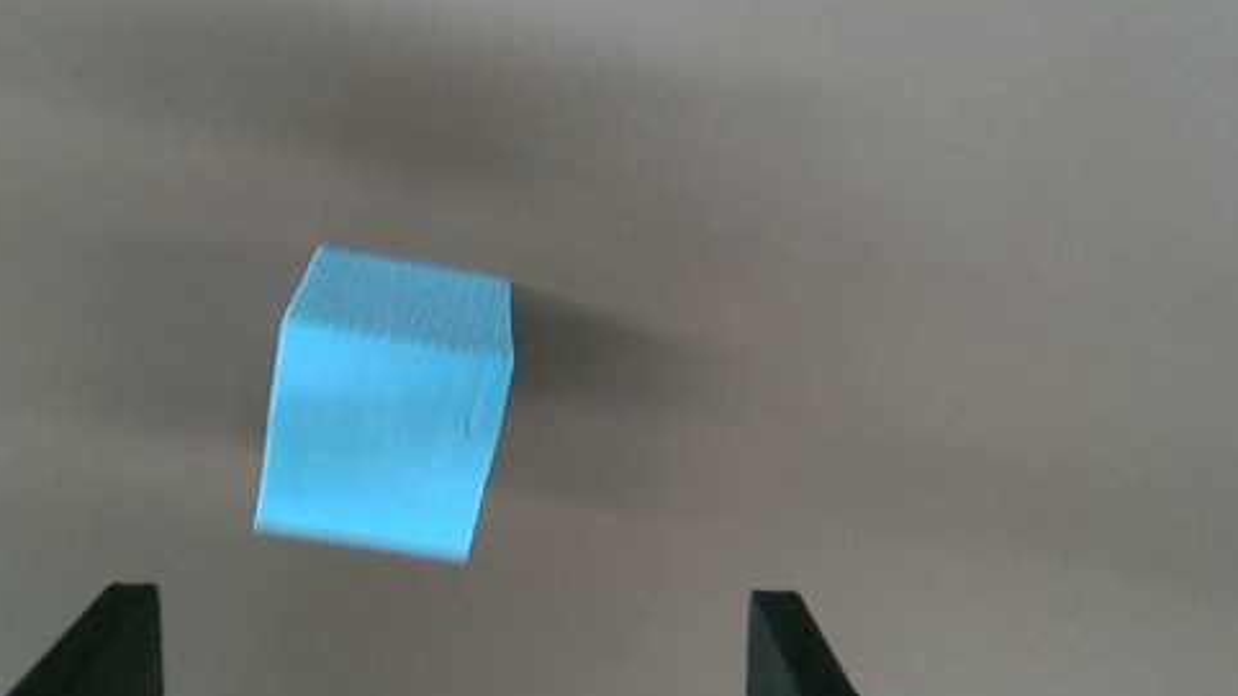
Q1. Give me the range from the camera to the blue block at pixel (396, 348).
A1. 24.8 centimeters

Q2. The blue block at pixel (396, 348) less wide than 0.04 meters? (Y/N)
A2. N

